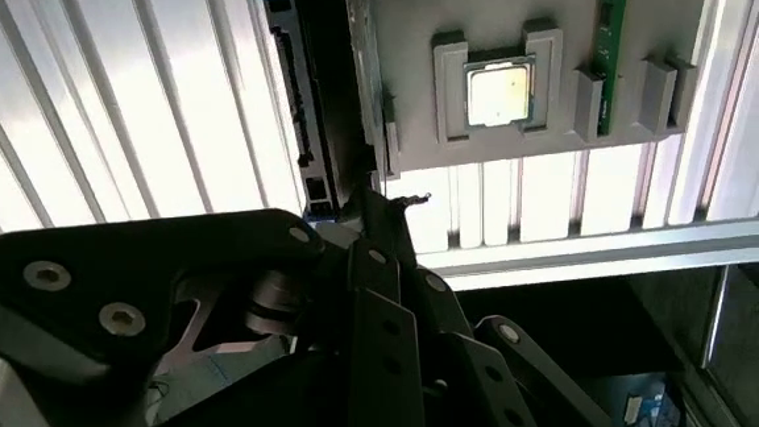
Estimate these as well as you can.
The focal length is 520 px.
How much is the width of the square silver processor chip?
3.3 centimetres
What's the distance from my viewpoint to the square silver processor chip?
27.5 centimetres
